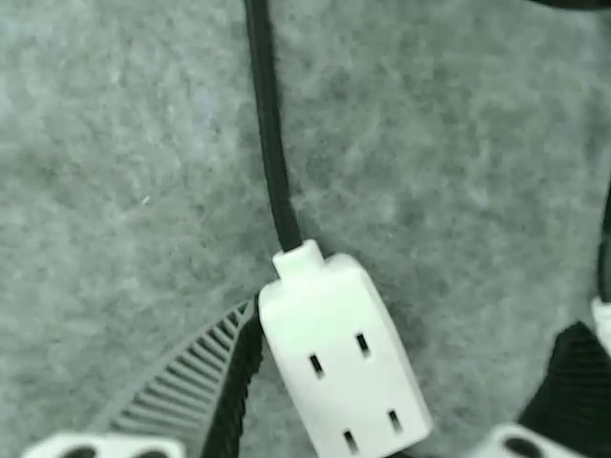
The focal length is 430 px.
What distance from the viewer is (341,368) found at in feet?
0.301

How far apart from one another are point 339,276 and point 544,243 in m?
0.050

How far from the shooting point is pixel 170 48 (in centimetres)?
8.1

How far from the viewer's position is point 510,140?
0.091 metres

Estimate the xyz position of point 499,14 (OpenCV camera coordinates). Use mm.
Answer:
(38, -39, 81)

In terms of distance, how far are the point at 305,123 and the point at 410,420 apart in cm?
6.6

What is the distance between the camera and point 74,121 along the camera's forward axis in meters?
0.084

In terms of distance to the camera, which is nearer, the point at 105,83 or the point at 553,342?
the point at 105,83

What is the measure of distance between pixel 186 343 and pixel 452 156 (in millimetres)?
69

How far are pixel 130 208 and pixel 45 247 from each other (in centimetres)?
1.9

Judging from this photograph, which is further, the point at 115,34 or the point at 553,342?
the point at 553,342

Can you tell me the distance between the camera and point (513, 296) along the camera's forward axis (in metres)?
0.106

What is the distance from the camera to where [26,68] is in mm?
80

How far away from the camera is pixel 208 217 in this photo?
0.305 ft

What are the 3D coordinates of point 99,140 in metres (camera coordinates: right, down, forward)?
(-0.039, -0.017, 0.086)

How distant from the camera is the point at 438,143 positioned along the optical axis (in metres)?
0.090

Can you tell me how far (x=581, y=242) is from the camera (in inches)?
3.99

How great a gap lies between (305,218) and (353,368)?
0.110 feet

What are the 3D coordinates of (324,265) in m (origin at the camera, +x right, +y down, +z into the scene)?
(0.006, 0.009, 0.095)

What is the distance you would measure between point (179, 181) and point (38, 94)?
30 millimetres
